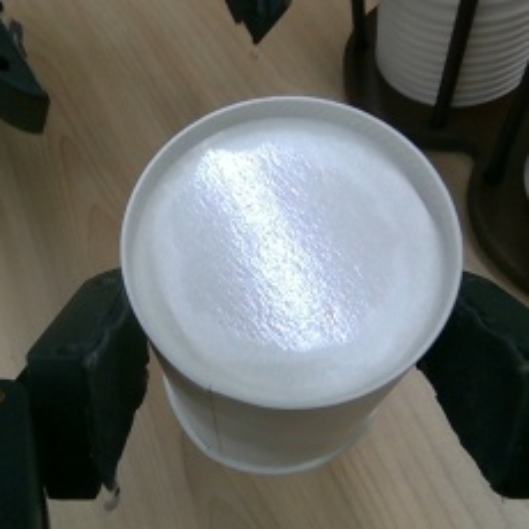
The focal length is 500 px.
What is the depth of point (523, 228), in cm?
20.4
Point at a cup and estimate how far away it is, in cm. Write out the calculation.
Pixel: (293, 228)
Edges: (148, 335), (454, 214)
Size in pixels = √((454 - 148)² + (335 - 214)²) = 329 px
True size ≈ 5.4 cm
Distance from the camera = focal length · true size / size in pixels = 500 · 5.4 / 329 = 8.2 cm
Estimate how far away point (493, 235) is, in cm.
20.6
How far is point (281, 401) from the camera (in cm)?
7.4
